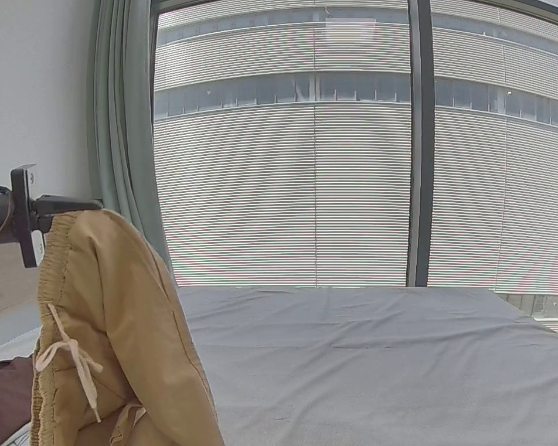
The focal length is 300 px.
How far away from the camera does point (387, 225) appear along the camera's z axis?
4.999 feet

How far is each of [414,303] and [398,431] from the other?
0.770m

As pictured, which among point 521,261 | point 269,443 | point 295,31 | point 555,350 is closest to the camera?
point 269,443

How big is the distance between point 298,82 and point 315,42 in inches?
9.83

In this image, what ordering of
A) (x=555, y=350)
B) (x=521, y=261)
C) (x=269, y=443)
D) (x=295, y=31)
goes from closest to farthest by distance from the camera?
1. (x=269, y=443)
2. (x=555, y=350)
3. (x=521, y=261)
4. (x=295, y=31)

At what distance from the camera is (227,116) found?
5.255ft

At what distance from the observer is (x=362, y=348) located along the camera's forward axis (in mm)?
725

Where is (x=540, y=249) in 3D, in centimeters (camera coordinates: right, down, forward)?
(136.1, 5.9, 125.6)

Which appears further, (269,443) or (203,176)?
(203,176)

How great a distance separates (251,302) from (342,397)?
2.381 ft

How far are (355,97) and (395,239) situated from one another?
29.87 inches

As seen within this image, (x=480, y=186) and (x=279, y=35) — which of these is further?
(x=279, y=35)

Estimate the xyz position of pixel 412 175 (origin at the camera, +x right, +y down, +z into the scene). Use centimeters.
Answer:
(66.0, -26.3, 147.3)

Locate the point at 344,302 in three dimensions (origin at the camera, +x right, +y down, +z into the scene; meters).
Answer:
(0.261, 0.309, 1.161)

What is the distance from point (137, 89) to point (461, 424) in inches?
72.08

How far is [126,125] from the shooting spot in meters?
1.504

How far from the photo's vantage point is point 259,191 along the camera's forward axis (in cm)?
159.1

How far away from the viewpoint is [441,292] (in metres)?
1.225

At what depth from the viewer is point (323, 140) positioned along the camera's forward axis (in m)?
1.552

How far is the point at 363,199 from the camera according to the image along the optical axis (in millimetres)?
1536

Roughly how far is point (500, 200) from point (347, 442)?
56.92 inches

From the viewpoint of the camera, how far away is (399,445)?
1.174 ft
